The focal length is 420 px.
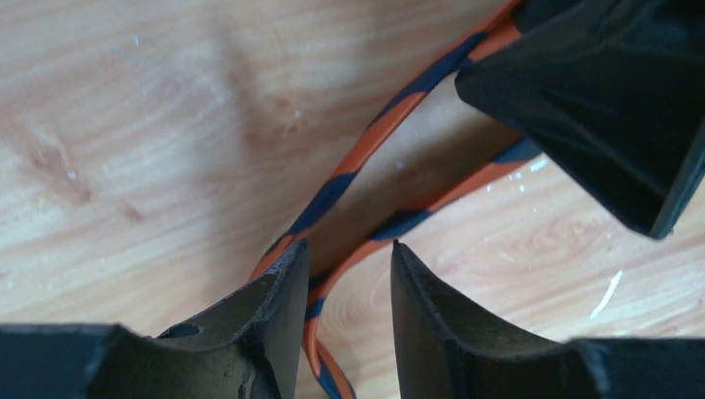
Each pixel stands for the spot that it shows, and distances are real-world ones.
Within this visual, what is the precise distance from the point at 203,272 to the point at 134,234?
0.111 feet

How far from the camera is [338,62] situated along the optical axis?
16.6 cm

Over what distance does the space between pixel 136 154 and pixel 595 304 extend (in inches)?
10.24

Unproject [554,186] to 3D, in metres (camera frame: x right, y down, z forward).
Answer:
(0.102, -0.006, 0.210)

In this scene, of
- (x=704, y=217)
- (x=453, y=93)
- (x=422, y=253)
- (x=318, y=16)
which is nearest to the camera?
(x=318, y=16)

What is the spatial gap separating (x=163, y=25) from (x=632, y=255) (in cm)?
26.5

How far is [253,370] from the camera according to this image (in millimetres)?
60

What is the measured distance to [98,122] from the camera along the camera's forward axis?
15.8 centimetres

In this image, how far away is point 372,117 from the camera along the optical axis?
0.178 m

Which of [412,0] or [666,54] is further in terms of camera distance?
[412,0]

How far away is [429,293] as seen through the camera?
0.096 meters

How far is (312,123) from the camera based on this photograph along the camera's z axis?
17.4cm

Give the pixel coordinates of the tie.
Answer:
(361,148)

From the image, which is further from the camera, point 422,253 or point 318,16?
point 422,253

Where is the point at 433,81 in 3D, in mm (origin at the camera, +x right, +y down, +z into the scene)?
(33, -48, 170)

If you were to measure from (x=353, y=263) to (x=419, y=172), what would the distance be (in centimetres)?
5.4

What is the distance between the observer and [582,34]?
0.302 feet

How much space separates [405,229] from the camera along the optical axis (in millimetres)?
199
